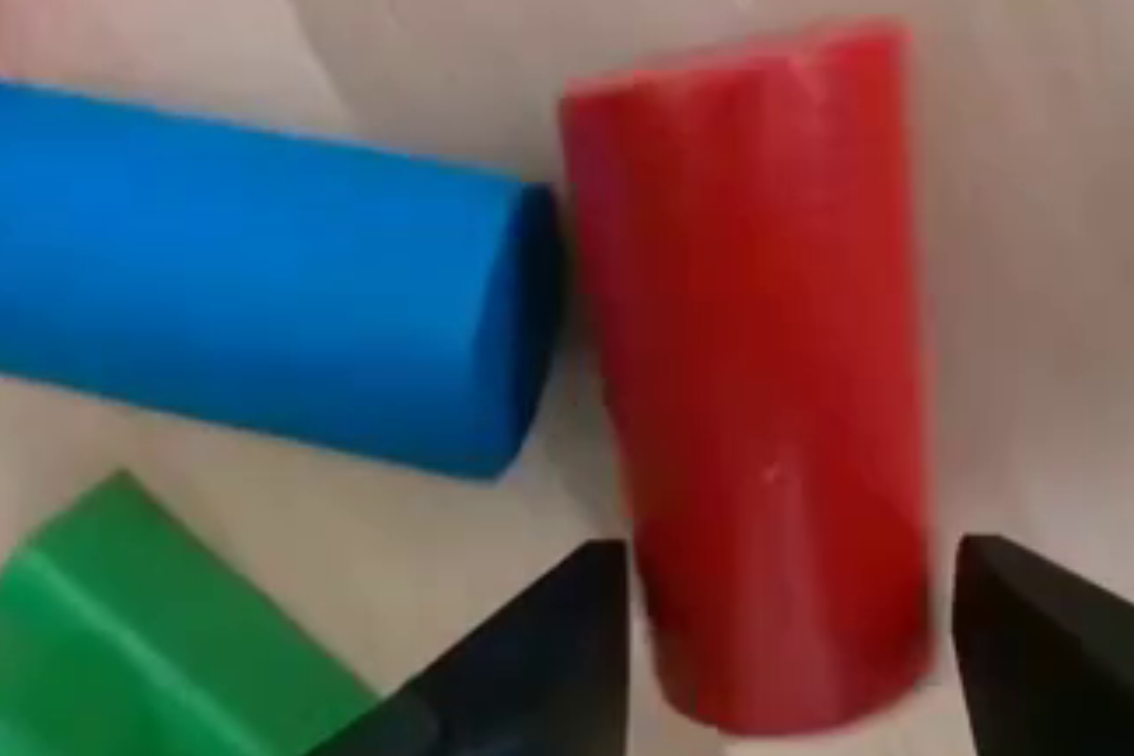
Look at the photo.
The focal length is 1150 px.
<question>in this photo, which way does the blue cylinder seen at (288, 285) have to slide to end up at the red cylinder seen at (740, 173): right or left?</question>
<answer>right</answer>
<question>Given a 70 mm finger opening, is the red cylinder seen at (740, 173) narrow enough? True or false?</question>
<answer>true</answer>
